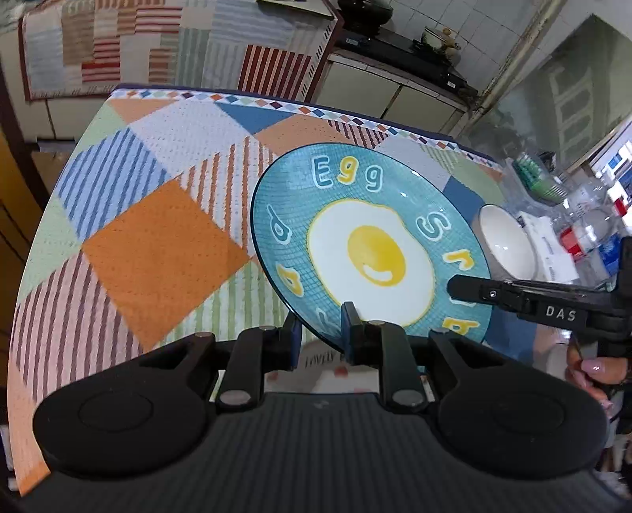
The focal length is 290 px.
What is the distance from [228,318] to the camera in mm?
230

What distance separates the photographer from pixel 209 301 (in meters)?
0.232

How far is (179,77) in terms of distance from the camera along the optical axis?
0.926 m

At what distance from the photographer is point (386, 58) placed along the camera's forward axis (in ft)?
3.404

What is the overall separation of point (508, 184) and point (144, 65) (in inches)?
49.04

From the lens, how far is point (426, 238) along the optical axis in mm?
226

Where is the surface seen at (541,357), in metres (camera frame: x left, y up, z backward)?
(-0.271, -0.138, -0.264)

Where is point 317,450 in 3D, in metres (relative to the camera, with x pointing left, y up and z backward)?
(0.000, -0.039, -0.045)

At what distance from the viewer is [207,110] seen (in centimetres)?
35.5

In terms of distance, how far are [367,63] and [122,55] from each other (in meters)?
0.982

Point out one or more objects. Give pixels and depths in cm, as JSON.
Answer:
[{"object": "patchwork tablecloth", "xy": [158, 253], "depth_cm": 23.7}]

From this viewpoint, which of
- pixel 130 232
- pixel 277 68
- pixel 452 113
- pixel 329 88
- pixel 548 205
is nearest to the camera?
pixel 130 232

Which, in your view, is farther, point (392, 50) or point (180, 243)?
point (392, 50)

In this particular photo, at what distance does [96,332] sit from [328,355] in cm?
19.4

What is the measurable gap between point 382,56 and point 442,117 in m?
0.434

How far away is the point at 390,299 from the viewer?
0.185 metres

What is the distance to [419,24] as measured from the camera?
1174 mm

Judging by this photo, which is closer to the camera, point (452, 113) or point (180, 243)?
point (180, 243)
